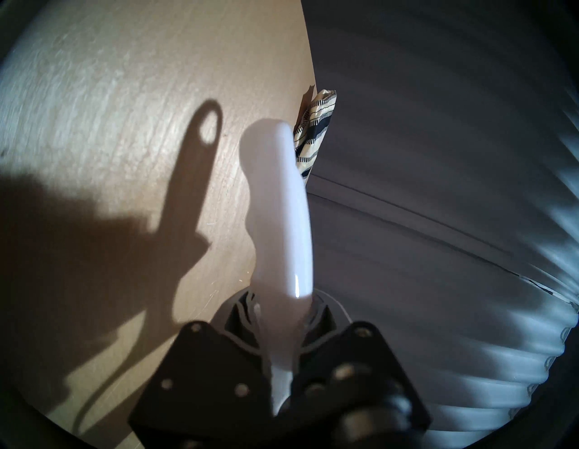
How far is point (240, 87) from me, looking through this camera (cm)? 9.8
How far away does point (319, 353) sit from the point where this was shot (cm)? 7.1
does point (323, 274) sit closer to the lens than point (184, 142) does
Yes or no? No.
